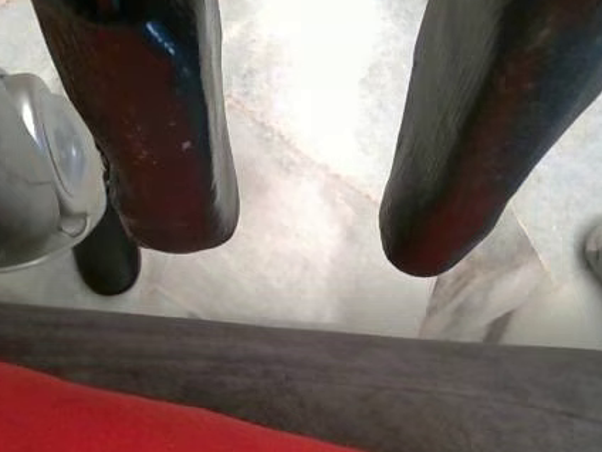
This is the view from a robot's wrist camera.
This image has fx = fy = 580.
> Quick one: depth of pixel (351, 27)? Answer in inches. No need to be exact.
26
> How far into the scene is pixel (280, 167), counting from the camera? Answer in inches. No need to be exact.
26
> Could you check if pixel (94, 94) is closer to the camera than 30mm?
No
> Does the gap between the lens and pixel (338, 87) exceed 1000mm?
No
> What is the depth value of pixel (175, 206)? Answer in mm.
79
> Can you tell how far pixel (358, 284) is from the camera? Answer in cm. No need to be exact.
65
